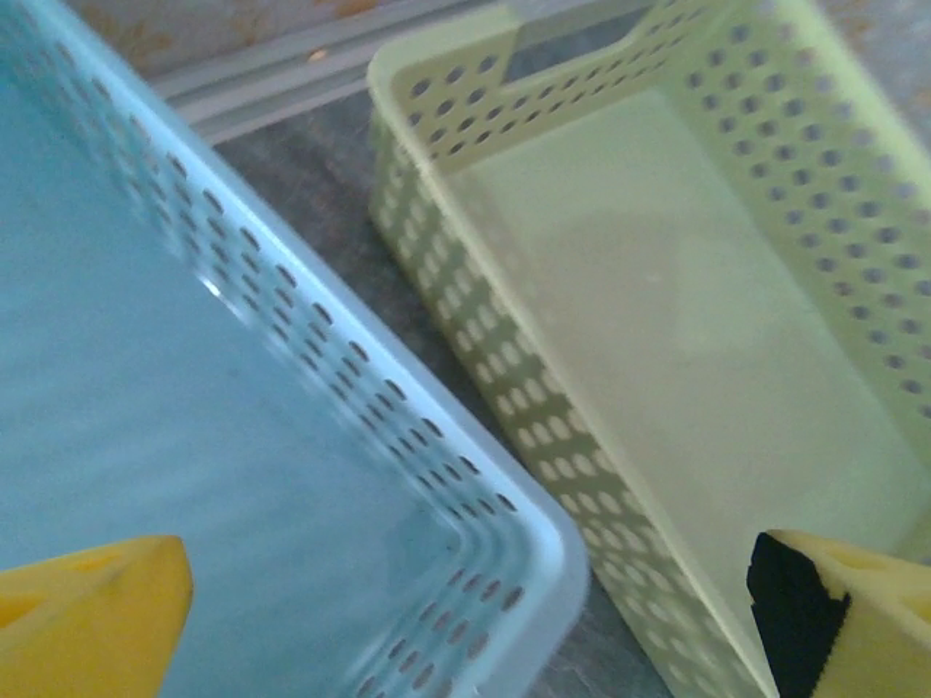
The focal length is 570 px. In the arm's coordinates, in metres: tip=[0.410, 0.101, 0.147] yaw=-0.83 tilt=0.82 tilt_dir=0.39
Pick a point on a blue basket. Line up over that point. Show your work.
Blue basket: at (479, 479)
Spot straight below the gripper: (348, 545)
Offset right in the picture ≈ 0.027 m
Offset up in the picture ≈ 0.019 m
Picture right, in the arm's axes = (cos(yaw), sin(yaw)) = (cos(-0.83), sin(-0.83)) = (0.675, -0.738)
Picture up, in the arm's axes = (-sin(yaw), cos(yaw)) = (0.738, 0.675)
Move = offset right × picture right + offset up × picture up = 0.027 × (0.675, -0.738) + 0.019 × (0.738, 0.675) = (0.032, -0.007) m
Target = tip + move = (0.410, 0.101) + (0.032, -0.007) = (0.442, 0.094) m
Length of the move = √(0.032² + (-0.007)²) = 0.033 m
Lined up before the move (within 0.02 m)? 0.033 ≥ 0.02, so no
